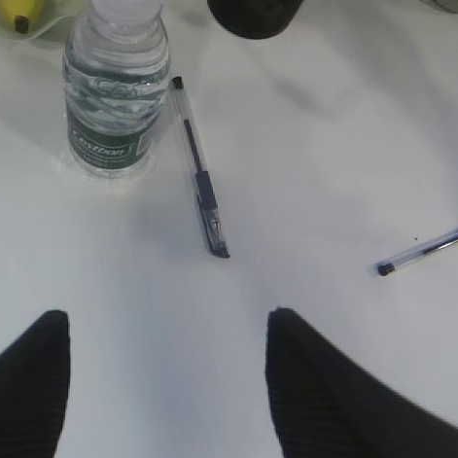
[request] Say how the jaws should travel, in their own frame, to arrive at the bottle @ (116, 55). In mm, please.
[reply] left 25 / up 63 / forward 146
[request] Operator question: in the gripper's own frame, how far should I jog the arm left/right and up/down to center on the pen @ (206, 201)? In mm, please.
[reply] right 30 / down 44
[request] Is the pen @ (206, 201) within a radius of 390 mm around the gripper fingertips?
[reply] yes
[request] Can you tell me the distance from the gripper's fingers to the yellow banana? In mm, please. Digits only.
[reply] 285
